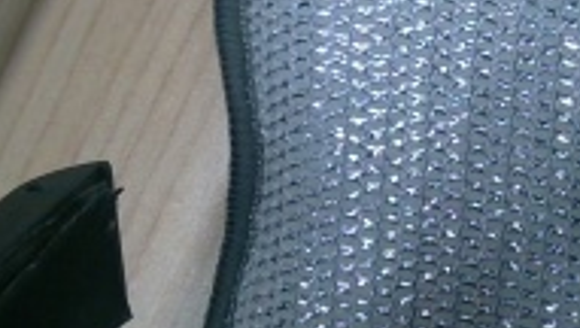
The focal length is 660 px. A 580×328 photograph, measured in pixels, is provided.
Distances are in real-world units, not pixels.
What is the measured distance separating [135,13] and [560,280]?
9.7cm

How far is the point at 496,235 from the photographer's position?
0.363 ft

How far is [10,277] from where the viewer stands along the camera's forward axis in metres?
0.068

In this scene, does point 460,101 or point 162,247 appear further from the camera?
point 162,247

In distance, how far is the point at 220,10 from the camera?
4.83 inches

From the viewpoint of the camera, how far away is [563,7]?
106mm

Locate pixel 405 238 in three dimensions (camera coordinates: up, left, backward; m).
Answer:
(-0.013, -0.020, -0.113)

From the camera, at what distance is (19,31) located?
5.60 inches

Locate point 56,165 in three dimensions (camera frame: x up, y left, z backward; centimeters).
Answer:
(0.0, 4.8, -14.2)

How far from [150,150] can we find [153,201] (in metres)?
0.011

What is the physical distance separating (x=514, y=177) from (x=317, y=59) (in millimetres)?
40

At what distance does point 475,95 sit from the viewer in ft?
0.359

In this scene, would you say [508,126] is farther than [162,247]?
No

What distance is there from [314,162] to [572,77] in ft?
0.152

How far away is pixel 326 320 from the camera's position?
0.116 meters

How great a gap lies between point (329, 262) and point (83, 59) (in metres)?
0.067

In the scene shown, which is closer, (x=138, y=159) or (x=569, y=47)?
(x=569, y=47)

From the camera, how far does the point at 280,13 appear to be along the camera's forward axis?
0.116 m

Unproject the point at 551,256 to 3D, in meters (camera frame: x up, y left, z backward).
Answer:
(-0.016, -0.045, -0.109)

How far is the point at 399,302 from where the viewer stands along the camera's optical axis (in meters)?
0.114
